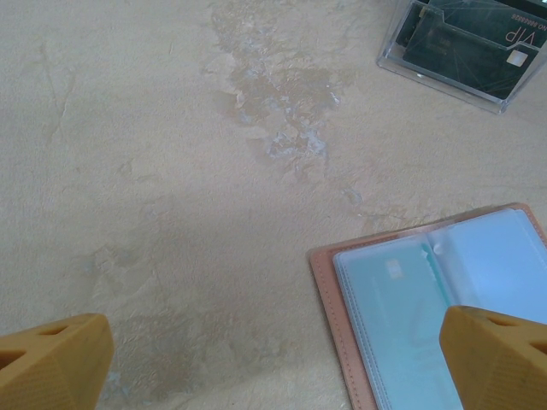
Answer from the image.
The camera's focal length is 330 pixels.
The side of the gripper that the card holder seen at (323,290) is on is the right.
The forward distance from the fingertips along the gripper's axis to the card holder seen at (323,290) is 8 centimetres.
